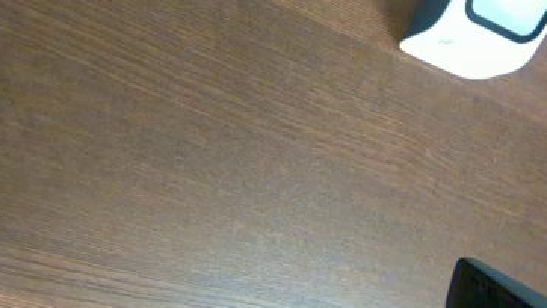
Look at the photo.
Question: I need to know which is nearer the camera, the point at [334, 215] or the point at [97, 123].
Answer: The point at [97, 123].

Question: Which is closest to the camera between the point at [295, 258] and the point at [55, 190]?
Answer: The point at [55, 190].

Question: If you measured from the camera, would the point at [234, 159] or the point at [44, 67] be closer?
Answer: The point at [44, 67].

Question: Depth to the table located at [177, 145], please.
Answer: 15.1 inches.

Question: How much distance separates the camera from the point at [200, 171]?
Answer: 15.4 inches.

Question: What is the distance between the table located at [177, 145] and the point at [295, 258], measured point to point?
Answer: 5.6 inches.

